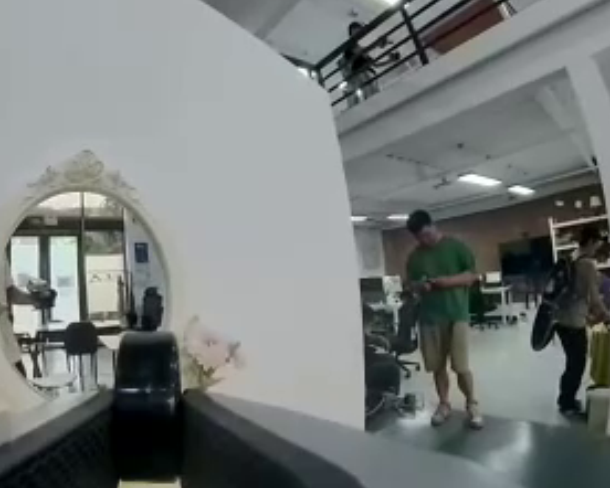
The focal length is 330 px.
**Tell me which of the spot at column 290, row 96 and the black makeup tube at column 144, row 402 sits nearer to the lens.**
black makeup tube at column 144, row 402

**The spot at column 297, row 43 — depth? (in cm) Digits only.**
522.8

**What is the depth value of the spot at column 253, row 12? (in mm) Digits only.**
4364

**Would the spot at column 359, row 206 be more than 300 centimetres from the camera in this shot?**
Yes.

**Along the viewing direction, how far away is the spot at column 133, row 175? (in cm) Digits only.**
79.5

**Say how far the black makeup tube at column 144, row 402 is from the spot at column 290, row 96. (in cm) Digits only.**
137.9

